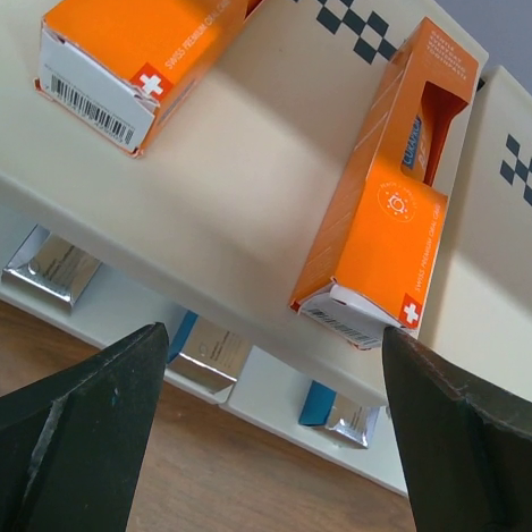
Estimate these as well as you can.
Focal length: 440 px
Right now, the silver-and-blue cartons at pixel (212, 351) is 7.1in from the gripper tips.
